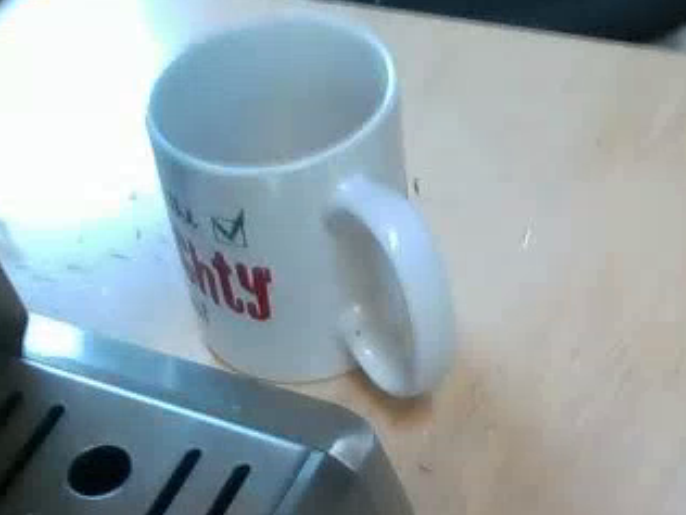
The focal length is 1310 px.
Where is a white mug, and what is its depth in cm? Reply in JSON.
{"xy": [278, 196], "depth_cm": 39.2}
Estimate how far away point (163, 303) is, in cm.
49.5
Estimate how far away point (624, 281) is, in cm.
46.5
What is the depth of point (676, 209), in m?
0.484
